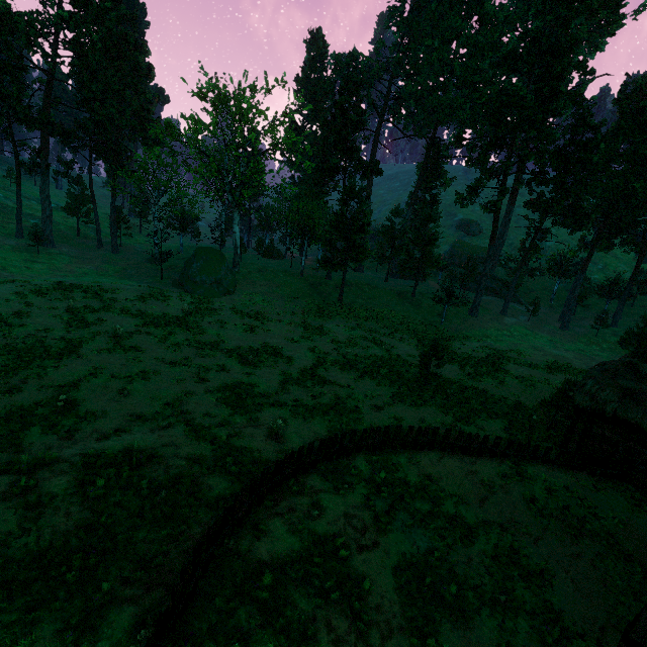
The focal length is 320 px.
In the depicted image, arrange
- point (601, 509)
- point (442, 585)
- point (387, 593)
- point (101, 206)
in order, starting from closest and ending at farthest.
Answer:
1. point (387, 593)
2. point (442, 585)
3. point (601, 509)
4. point (101, 206)

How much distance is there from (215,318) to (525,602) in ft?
86.8

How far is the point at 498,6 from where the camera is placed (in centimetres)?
4553

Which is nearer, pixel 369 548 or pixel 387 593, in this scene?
pixel 387 593

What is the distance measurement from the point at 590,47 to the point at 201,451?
222ft

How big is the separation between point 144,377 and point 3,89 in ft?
141

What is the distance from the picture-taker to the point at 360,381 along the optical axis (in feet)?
71.6

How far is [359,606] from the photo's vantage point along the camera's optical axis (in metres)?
8.54

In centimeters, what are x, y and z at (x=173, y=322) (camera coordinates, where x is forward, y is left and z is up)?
(2589, 1201, 4)

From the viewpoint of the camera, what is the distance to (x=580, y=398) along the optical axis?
16.5 m

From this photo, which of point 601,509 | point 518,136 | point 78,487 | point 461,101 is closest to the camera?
point 78,487

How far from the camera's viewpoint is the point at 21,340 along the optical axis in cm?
1872

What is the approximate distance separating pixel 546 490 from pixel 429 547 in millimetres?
6478

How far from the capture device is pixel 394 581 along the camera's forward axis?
406 inches

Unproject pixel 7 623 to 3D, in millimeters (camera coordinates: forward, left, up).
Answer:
(5844, 5707, -5415)

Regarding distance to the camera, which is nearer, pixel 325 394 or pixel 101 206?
pixel 325 394

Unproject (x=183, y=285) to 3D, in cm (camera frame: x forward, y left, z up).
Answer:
(3712, 1607, 435)

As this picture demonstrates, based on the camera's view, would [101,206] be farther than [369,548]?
Yes

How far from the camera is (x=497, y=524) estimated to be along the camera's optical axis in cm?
1334

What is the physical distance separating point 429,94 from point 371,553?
5895 centimetres

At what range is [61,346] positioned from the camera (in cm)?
1892

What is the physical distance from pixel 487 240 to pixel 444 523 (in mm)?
73859

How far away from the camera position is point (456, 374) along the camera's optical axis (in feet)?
83.2
